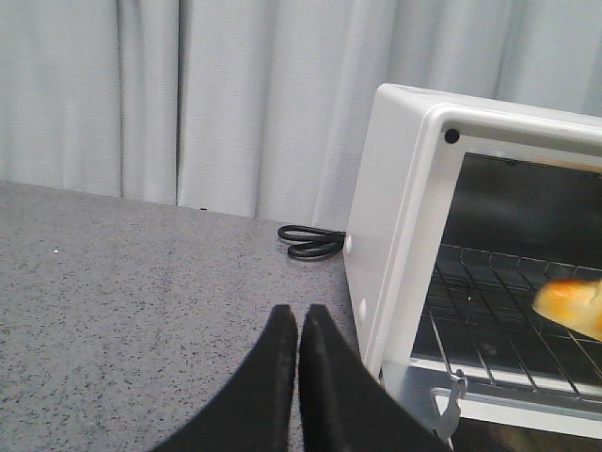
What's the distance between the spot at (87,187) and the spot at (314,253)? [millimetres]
About 328 millimeters apart.

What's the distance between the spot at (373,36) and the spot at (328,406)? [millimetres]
About 527 millimeters apart.

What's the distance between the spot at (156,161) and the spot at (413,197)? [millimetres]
About 433 millimeters apart.

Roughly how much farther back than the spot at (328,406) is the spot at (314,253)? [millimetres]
My estimate is 467 millimeters.

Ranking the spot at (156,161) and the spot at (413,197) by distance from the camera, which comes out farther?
The spot at (156,161), I'd say.

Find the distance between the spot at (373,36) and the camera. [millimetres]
Roughly 539 millimeters from the viewpoint.

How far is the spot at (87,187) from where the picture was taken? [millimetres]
It's about 630 millimeters away.

